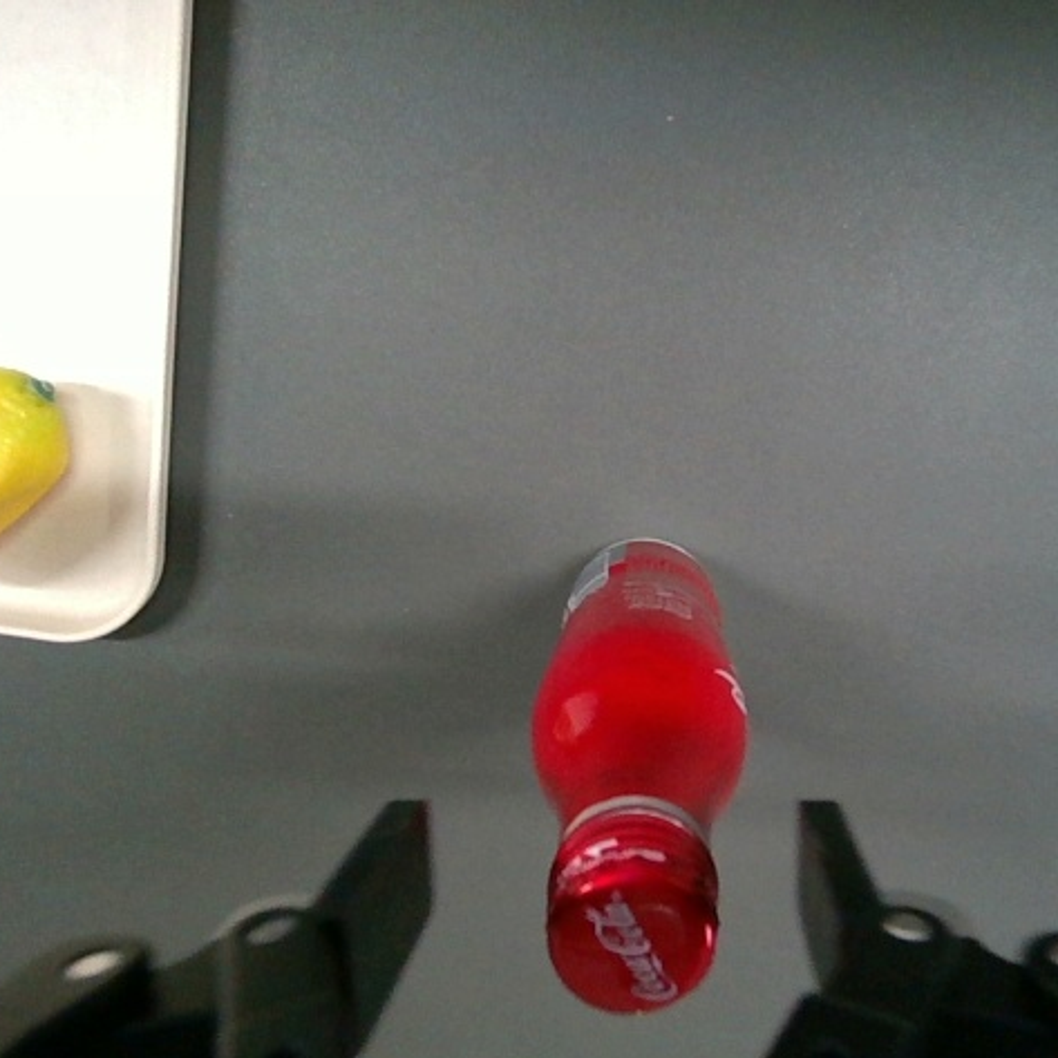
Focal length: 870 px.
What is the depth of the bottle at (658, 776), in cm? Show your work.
True size ~ 4.2 cm
Opposite edges: (540, 776), (739, 776)
Size in pixels = 739 - 540 = 199 px
Depth = focal length * true size / size in pixels = 870 * 4.2 / 199 = 18.4 cm
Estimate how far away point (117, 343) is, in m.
0.284
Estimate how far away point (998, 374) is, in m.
0.297
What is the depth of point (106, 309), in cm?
28.2
